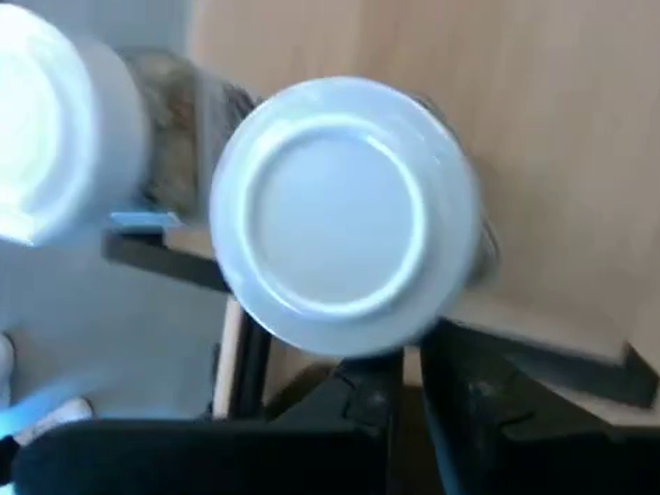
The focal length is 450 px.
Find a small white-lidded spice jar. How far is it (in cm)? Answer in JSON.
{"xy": [78, 127], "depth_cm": 8.1}
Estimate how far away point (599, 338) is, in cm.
16.0
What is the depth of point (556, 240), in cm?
16.0
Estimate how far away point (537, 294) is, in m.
0.17
